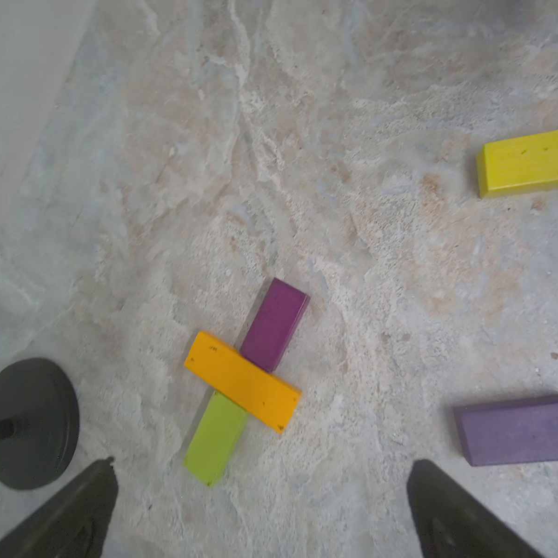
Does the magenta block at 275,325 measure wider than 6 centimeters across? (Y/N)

N

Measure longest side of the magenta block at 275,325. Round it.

6 centimeters

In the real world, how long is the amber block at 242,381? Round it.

9 centimeters

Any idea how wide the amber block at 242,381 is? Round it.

3 centimeters

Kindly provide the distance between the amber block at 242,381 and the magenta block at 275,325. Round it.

5 centimeters

